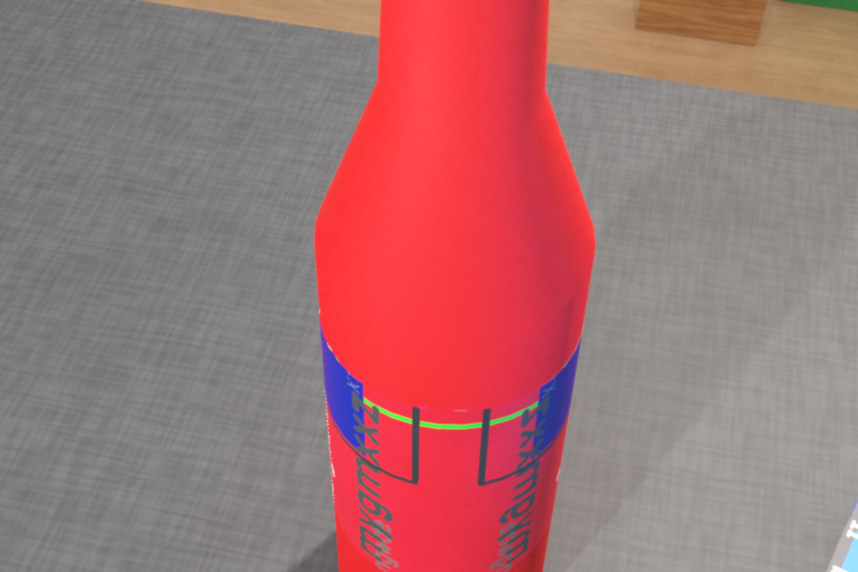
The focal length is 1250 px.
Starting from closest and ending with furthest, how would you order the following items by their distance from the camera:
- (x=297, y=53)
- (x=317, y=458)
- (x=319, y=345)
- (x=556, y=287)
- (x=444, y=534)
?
(x=556, y=287), (x=444, y=534), (x=317, y=458), (x=319, y=345), (x=297, y=53)

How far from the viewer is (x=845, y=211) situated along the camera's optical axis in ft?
1.549

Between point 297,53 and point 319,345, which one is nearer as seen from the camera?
point 319,345

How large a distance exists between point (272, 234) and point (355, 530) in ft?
0.543

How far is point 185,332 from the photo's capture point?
42.8cm

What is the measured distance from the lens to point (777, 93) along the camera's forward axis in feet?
6.289

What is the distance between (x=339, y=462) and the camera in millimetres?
307

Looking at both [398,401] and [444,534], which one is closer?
[398,401]

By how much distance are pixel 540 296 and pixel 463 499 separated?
64mm

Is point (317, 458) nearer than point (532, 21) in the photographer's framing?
No

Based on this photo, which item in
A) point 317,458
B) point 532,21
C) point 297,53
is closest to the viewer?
point 532,21

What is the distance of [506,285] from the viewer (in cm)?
24.4

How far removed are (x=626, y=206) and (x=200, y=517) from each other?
0.198 metres

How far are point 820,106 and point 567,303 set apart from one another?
11.80 inches

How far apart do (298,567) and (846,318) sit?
0.208m

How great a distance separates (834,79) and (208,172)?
164.9 centimetres

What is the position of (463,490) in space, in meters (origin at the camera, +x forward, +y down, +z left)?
(0.287, 0.047, -0.008)

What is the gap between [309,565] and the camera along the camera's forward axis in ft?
1.209

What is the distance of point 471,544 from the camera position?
1.004 ft

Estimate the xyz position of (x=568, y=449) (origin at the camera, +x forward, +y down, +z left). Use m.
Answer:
(0.398, 0.052, -0.044)

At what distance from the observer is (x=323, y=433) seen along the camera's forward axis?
1.314 ft

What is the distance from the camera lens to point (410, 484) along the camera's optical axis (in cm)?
28.8

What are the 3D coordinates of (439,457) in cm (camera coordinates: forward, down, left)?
(27.7, 3.8, -0.2)
